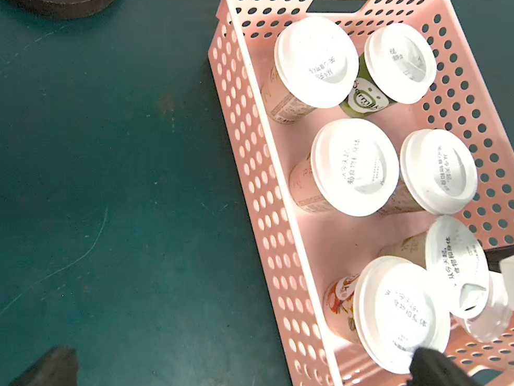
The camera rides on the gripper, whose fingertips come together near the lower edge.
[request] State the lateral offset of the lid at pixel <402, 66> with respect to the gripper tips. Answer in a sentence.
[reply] The arm's lateral step to align the jaws with the lid at pixel <402, 66> is 14.2cm to the right.
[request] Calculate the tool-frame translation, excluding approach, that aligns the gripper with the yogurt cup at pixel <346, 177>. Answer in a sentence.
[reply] The in-plane displacement from the gripper axis to the yogurt cup at pixel <346, 177> amounts to 7.5cm to the right and 3.4cm down.
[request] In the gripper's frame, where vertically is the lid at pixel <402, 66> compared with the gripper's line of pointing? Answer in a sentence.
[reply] In the gripper frame, the lid at pixel <402, 66>'s up/down displacement from the approach line is 2.4cm up.
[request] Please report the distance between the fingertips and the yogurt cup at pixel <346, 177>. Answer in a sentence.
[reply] The distance from the fingertips to the yogurt cup at pixel <346, 177> is 18.7cm.
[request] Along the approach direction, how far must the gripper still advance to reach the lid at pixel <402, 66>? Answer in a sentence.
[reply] Ignoring sideways offset, the lid at pixel <402, 66> is ahead of the fingertips along the tool axis by 26.0cm.
